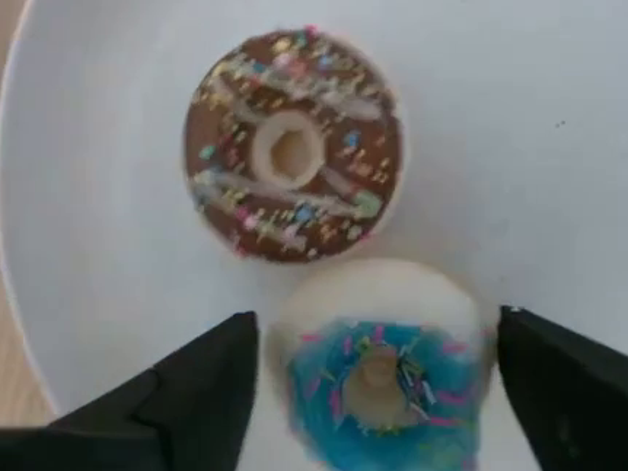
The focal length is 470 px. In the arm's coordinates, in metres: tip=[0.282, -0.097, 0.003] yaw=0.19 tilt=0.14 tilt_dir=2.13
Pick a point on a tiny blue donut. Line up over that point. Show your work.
Tiny blue donut: at (378, 387)
Where the gripper would land: (373, 320)
Offset right in the image ≈ 0.001 m
Offset up in the image ≈ -0.007 m
Image right, in the arm's axes = (cos(yaw), sin(yaw)) = (cos(0.19), sin(0.19)) = (0.982, 0.189)
Image up, in the arm's axes = (-sin(yaw), cos(yaw)) = (-0.189, 0.982)
Move = offset right · image right + offset up · image up = 0.001 · (0.982, 0.189) + (-0.007) · (-0.189, 0.982) = (0.002, -0.007) m
Goal = tip + move = (0.282, -0.097) + (0.002, -0.007) = (0.284, -0.104) m
Distance to move = √(0.002² + (-0.007)²) = 0.007 m
Lined up to begin with (within 0.02 m)? 0.007 < 0.02, so yes
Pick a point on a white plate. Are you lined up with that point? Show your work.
White plate: at (589, 146)
Where the gripper would land: (373, 320)
Offset right in the image ≈ 0.048 m
Offset up in the image ≈ 0.040 m
Image right, in the arm's axes = (cos(yaw), sin(yaw)) = (cos(0.19), sin(0.19)) = (0.982, 0.189)
Image up, in the arm's axes = (-sin(yaw), cos(yaw)) = (-0.189, 0.982)
Move = offset right · image right + offset up · image up = 0.048 · (0.982, 0.189) + 0.040 · (-0.189, 0.982) = (0.040, 0.048) m
Goal = tip + move = (0.282, -0.097) + (0.040, 0.048) = (0.322, -0.049) m
Distance to move = √(0.040² + 0.048²) = 0.062 m
Lined up (within 0.02 m)? 0.062 ≥ 0.02, so no
